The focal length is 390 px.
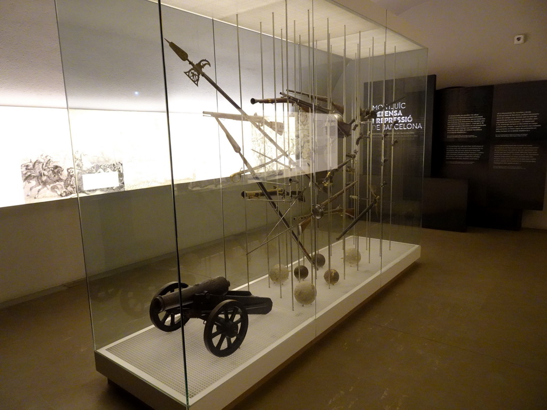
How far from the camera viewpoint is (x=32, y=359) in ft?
7.59

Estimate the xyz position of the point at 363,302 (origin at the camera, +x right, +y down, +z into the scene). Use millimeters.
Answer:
(661, 719, 2877)

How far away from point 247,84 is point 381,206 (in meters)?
1.79

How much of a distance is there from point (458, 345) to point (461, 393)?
47 centimetres

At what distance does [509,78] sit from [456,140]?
1.10 metres

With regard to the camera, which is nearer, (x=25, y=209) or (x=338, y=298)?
(x=338, y=298)

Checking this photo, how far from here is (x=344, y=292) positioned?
2662 millimetres

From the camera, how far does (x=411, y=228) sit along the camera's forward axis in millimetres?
3791

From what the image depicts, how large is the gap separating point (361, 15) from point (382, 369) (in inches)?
87.1

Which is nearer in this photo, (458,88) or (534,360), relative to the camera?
(534,360)

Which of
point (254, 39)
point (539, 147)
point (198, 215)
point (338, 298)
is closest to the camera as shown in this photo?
point (198, 215)

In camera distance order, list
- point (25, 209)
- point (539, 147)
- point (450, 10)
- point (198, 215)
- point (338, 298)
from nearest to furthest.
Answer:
point (198, 215), point (338, 298), point (25, 209), point (539, 147), point (450, 10)

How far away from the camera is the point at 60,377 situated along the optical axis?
2.12 metres

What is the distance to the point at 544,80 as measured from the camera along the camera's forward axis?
4.87 meters

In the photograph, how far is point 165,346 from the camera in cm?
180

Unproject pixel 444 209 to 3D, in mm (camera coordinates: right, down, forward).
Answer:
(2288, 54, 5238)

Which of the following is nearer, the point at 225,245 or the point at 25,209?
the point at 225,245

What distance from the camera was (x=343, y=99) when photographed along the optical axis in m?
2.71

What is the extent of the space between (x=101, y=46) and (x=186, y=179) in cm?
65

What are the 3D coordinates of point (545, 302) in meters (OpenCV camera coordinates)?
(2.03, 0.73, 2.93)

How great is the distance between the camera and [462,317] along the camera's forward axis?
2693 mm

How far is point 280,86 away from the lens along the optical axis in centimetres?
219

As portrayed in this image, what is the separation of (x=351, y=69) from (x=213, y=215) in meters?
1.64
